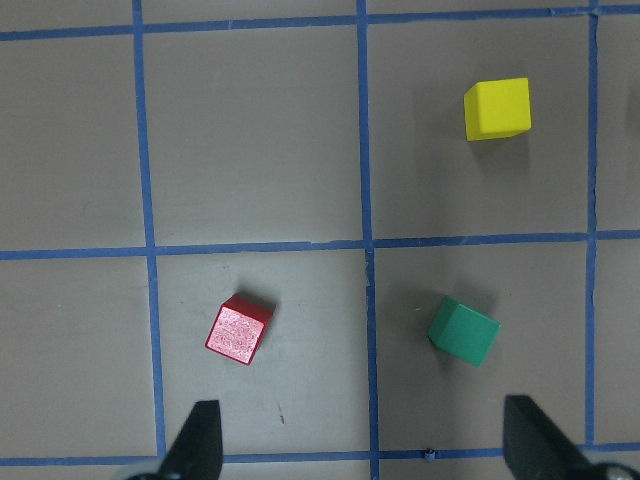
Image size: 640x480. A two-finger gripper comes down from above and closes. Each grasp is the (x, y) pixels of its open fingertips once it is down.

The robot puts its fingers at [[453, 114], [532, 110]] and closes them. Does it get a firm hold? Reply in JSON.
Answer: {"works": true}

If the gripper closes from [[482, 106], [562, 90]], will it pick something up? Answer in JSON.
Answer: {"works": false, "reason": "finger_hits_object"}

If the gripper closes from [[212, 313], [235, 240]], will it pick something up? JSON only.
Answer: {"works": false, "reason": "finger_hits_object"}

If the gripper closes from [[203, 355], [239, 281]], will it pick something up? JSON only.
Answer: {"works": true}

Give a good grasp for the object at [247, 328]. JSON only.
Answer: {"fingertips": [[210, 313], [272, 340]]}

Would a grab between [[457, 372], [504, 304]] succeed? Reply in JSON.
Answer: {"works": true}

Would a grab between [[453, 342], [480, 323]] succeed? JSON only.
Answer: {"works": false, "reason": "too_narrow"}

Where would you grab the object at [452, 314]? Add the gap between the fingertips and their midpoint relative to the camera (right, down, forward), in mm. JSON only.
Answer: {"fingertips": [[439, 362], [478, 290]], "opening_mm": 88, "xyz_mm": [144, 94, 493]}

